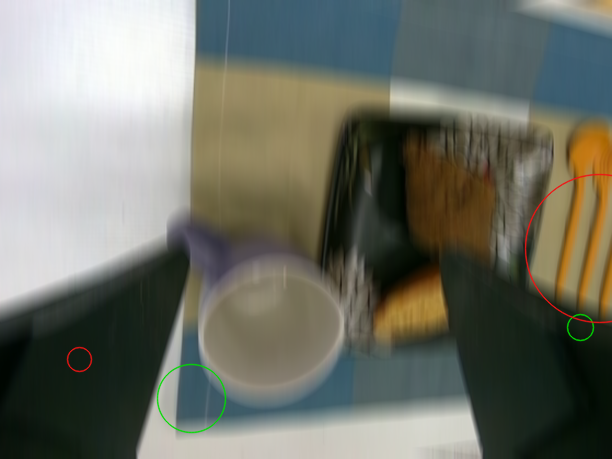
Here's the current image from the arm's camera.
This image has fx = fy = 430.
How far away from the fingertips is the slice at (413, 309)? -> 21.9 cm
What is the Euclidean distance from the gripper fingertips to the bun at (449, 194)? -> 18.9 cm
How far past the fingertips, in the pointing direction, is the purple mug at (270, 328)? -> 4.2 cm
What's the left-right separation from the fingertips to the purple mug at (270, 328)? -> 3.6 cm left
